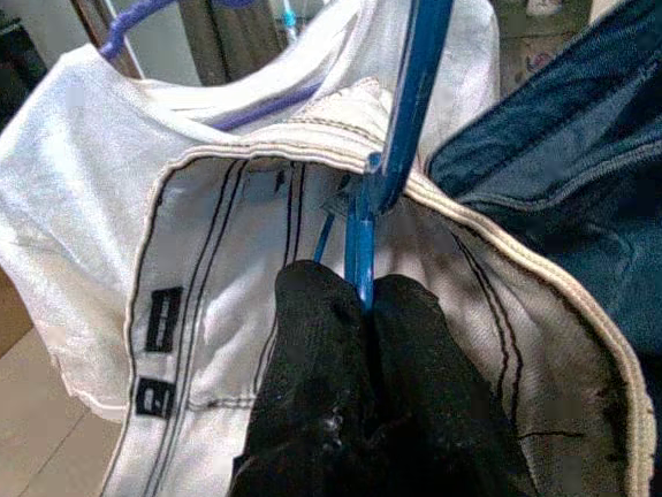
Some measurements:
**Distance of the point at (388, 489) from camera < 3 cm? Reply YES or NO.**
NO

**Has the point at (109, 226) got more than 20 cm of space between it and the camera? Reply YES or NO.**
YES

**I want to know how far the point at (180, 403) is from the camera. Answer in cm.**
16.5 cm

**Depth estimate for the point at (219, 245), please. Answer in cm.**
14.8 cm

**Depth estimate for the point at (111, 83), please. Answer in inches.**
10.3 in

